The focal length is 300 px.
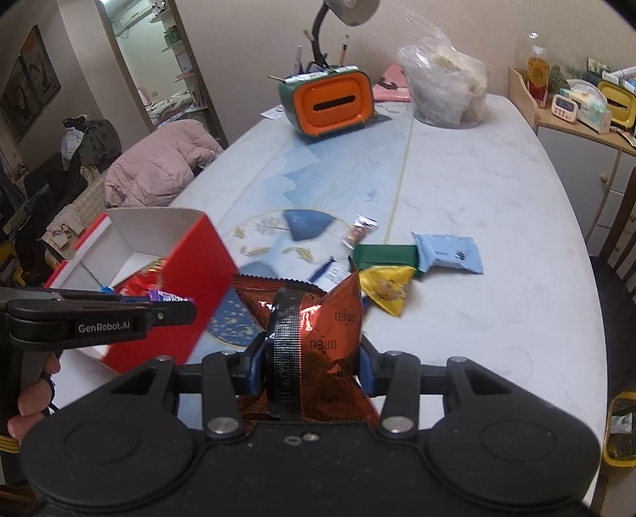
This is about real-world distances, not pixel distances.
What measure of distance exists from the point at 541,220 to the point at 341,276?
32.2 cm

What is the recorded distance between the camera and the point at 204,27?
876 mm

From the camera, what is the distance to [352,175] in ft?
1.672

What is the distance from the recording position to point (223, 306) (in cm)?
37.5

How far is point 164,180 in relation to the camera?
0.949m

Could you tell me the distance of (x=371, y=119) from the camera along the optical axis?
668 millimetres

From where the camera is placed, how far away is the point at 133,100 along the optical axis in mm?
1629

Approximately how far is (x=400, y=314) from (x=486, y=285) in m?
0.113

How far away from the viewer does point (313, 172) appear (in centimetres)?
54.5

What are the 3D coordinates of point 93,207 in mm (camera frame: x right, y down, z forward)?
(-1392, -403, 1471)

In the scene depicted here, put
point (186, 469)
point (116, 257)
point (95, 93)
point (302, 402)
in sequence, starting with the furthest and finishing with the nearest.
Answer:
point (95, 93) > point (116, 257) > point (302, 402) > point (186, 469)

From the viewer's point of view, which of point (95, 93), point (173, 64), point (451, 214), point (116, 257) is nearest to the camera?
point (451, 214)

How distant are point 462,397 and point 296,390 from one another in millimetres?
68

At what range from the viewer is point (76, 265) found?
0.393m

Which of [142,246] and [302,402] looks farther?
[142,246]

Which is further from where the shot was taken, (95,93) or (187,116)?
(187,116)

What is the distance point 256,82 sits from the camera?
3.442 feet

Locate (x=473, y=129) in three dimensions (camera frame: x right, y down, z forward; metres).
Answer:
(0.374, -0.329, 0.556)

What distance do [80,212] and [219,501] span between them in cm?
199.8

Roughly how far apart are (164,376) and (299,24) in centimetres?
117.7

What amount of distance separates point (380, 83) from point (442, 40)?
318 mm

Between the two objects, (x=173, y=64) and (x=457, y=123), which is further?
(x=173, y=64)

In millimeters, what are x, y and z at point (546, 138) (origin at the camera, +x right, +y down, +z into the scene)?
(593, -336, 517)
